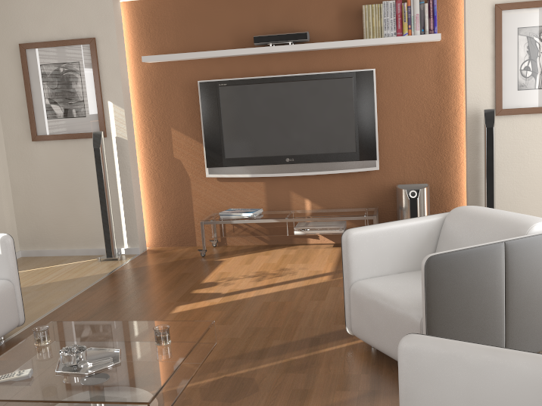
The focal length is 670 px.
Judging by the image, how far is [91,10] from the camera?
6.02 m

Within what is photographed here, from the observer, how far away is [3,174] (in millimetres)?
6375

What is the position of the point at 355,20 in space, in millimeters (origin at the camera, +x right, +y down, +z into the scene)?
(732, -1579, 5840)

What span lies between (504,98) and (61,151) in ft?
13.0

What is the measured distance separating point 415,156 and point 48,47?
11.3 ft

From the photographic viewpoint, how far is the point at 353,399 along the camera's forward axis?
3074 mm

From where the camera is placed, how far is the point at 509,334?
10.6ft

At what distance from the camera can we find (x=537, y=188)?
5.55 metres

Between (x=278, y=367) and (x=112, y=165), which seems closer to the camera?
(x=278, y=367)

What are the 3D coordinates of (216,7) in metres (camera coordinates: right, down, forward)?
(-0.48, -1.75, 6.05)

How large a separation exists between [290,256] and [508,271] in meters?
2.83

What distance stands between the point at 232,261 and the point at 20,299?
1967 mm

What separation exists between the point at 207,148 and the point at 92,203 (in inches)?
47.6

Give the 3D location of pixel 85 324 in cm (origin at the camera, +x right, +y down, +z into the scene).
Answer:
(-96, 63, 349)

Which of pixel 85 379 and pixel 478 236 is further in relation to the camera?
pixel 478 236

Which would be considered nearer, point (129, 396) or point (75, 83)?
point (129, 396)

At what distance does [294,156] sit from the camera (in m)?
6.05

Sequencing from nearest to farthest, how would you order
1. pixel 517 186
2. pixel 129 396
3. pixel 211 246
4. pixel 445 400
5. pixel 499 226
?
pixel 445 400 < pixel 129 396 < pixel 499 226 < pixel 517 186 < pixel 211 246

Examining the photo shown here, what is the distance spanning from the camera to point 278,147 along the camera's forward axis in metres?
6.07

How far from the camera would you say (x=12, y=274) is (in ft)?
13.9

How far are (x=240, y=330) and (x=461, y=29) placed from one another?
3.29 meters

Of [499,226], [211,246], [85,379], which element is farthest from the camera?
[211,246]

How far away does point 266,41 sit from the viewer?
5.85 m
